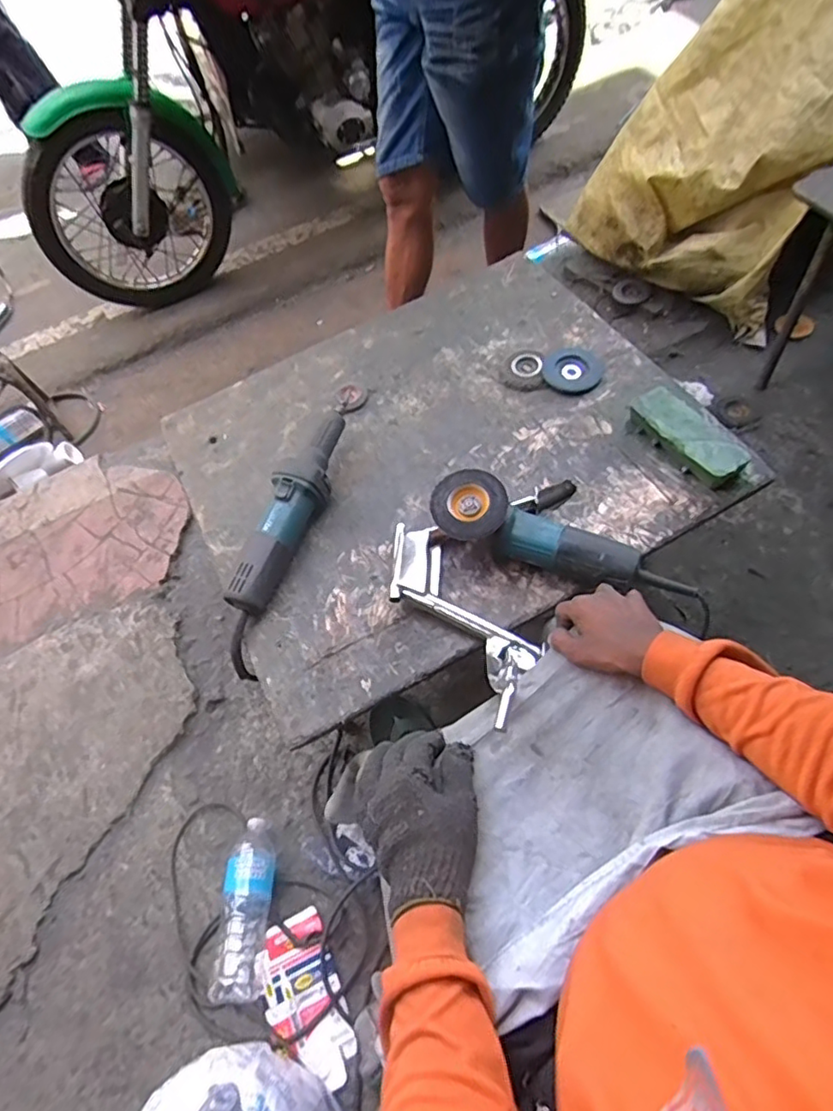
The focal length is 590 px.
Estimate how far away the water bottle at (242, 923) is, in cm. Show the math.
Endpoints: (258, 817), (232, 1005)
Actual span ≈ 30.9 cm
Apparent span = √((258 − 232)² + (1005 − 817)²) = 190 px
Depth = focal length × actual span ÷ apparent span = 590 × 30.9 ÷ 190 = 96.0 cm
